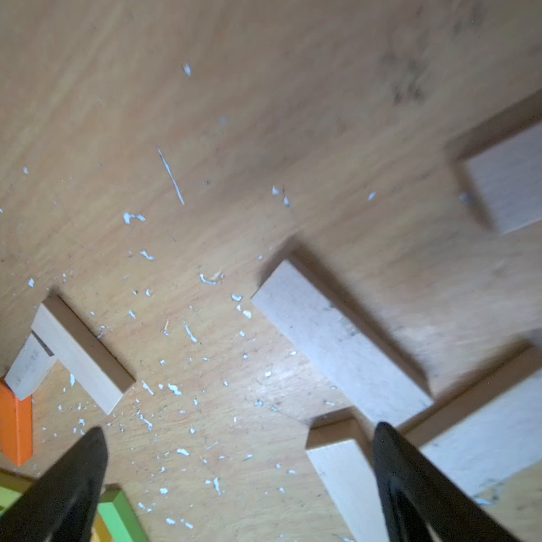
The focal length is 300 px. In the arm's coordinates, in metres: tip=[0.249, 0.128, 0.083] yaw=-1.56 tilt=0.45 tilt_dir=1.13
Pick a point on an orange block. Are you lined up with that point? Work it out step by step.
Orange block: pixel (15, 411)
Going straight down, the gripper lands at: (289, 332)
Error right in the image ≈ -0.243 m
Error up in the image ≈ -0.119 m
Image right, in the arm's axes = (cos(yaw), sin(yaw)) = (cos(-1.56), sin(-1.56)) = (0.011, -1.000)
Image up, in the arm's axes = (-sin(yaw), cos(yaw)) = (1.000, 0.011)
Move = error right · image right + error up · image up = -0.243 · (0.011, -1.000) + (-0.119) · (1.000, 0.011) = (-0.122, 0.242) m
Target = tip + move = (0.249, 0.128) + (-0.122, 0.242) = (0.127, 0.370) m
Distance to move = √((-0.122)² + 0.242²) = 0.271 m
Lined up (within 0.02 m)? 0.271 ≥ 0.02, so no
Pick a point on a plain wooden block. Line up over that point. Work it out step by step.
Plain wooden block: pixel (346, 352)
Going straight down, the gripper lands at: (289, 332)
Error right in the image ≈ 0.029 m
Error up in the image ≈ 0.003 m
Image right, in the arm's axes = (cos(yaw), sin(yaw)) = (cos(-1.56), sin(-1.56)) = (0.011, -1.000)
Image up, in the arm's axes = (-sin(yaw), cos(yaw)) = (1.000, 0.011)
Move = error right · image right + error up · image up = 0.029 · (0.011, -1.000) + 0.003 · (1.000, 0.011) = (0.003, -0.029) m
Target = tip + move = (0.249, 0.128) + (0.003, -0.029) = (0.252, 0.099) m
Distance to move = √(0.003² + (-0.029)²) = 0.029 m
Lined up already (within 0.02 m)? 0.029 ≥ 0.02, so no
